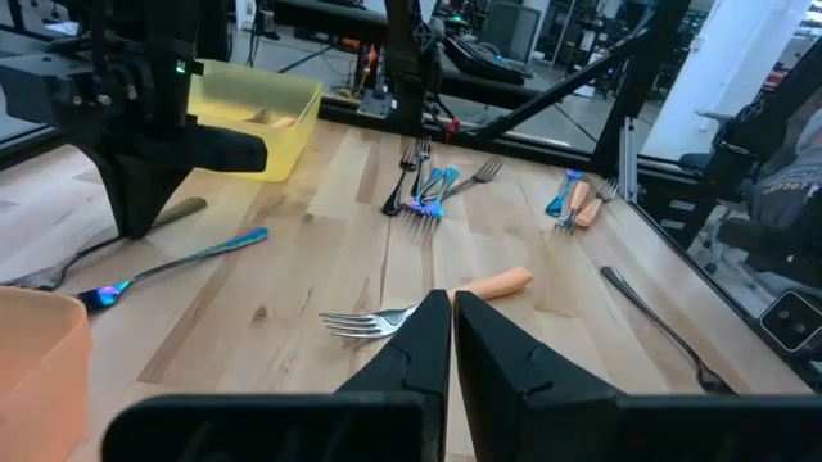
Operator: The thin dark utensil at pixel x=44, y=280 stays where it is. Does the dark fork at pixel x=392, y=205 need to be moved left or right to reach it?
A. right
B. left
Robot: B
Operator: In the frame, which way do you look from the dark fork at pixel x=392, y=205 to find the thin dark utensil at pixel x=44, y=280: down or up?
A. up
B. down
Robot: B
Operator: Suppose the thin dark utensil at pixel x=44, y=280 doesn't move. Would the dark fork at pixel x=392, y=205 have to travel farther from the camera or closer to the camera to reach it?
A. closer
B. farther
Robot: A
